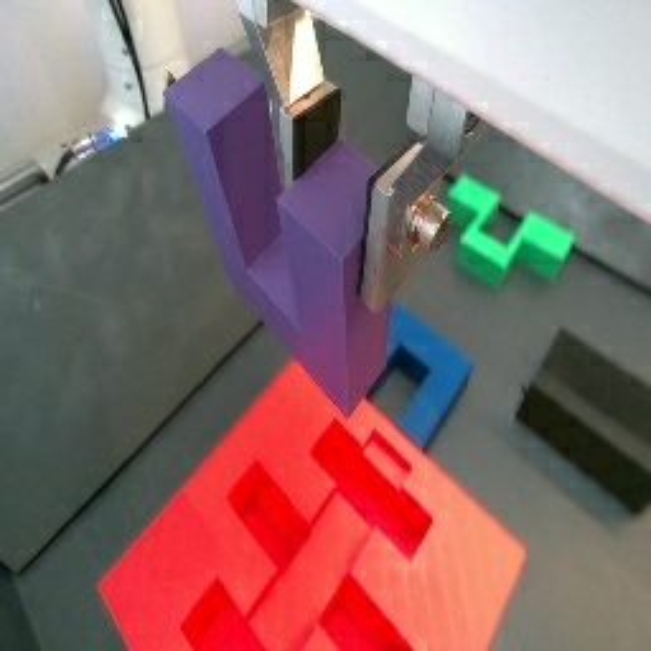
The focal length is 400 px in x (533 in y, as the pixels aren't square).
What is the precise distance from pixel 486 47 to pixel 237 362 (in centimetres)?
41.8

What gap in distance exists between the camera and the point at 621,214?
501 millimetres

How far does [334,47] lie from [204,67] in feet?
1.438

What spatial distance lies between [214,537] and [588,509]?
1.100 feet

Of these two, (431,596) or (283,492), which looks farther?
(283,492)

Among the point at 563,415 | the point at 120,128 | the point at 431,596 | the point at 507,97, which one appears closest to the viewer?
the point at 507,97

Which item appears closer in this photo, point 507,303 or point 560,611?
point 560,611

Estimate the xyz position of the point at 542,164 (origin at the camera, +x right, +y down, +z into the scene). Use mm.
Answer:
(314, -172, 550)

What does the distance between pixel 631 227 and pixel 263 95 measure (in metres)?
0.531

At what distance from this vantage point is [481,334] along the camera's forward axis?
0.470 metres

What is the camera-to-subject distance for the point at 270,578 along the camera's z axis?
29.6 cm

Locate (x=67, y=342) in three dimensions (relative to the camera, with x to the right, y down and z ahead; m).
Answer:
(-0.236, 0.010, 0.372)

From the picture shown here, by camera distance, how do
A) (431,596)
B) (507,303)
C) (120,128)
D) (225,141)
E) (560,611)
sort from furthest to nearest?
(120,128) → (507,303) → (560,611) → (431,596) → (225,141)

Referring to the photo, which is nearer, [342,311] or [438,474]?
[342,311]

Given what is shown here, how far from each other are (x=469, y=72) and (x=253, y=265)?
15.3 cm

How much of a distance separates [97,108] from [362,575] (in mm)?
767

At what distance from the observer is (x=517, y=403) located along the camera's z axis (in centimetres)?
42.2

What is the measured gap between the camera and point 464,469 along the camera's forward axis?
38.8 centimetres

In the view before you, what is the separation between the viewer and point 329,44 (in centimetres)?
54.6

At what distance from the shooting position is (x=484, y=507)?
36.9cm

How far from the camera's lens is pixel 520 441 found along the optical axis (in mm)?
400

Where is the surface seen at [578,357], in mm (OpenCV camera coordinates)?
(274, 23, 415)

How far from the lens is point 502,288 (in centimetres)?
50.4
